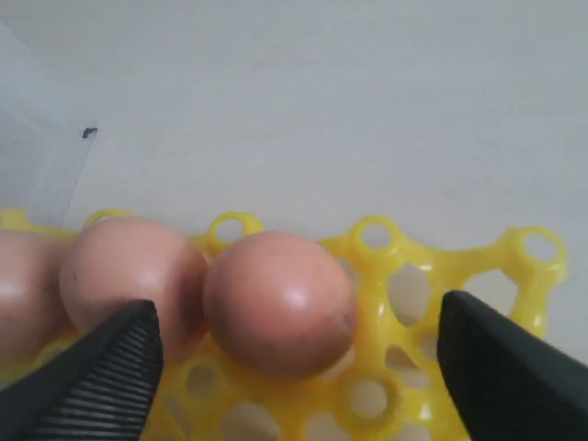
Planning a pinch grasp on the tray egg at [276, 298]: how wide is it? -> 0.044m
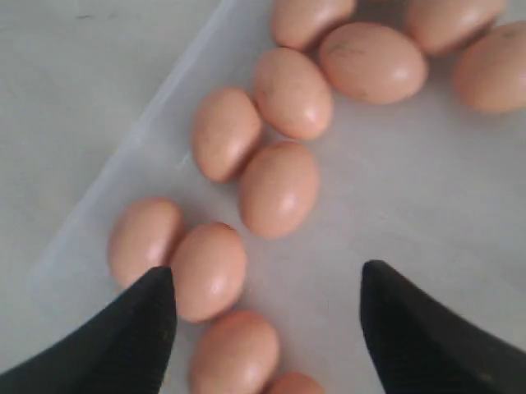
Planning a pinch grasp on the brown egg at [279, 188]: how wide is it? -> 0.045m
